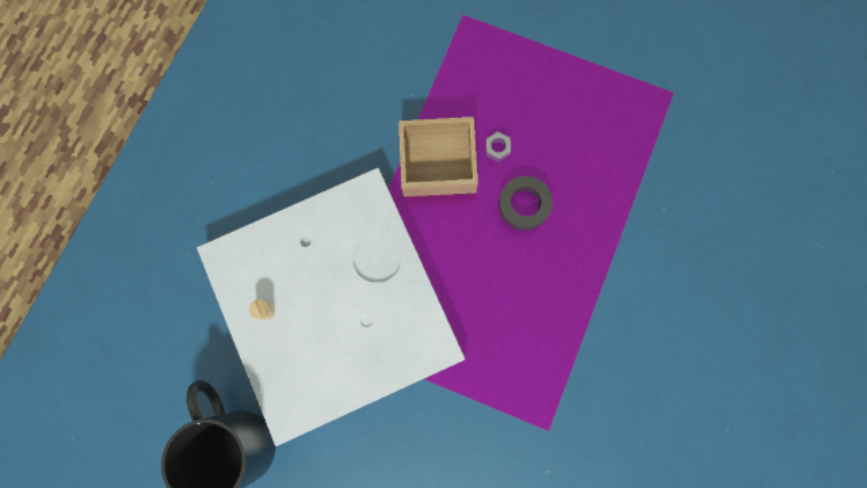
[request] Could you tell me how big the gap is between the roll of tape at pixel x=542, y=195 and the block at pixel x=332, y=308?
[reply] approx. 4 in
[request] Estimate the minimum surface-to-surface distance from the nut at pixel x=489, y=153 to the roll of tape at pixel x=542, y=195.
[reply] approx. 1 in
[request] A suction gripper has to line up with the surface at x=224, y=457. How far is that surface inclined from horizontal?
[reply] approx. 0°
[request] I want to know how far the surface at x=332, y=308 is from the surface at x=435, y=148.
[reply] approx. 8 in
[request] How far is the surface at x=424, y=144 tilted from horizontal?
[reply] approx. 0°
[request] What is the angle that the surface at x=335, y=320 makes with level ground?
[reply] approx. 0°
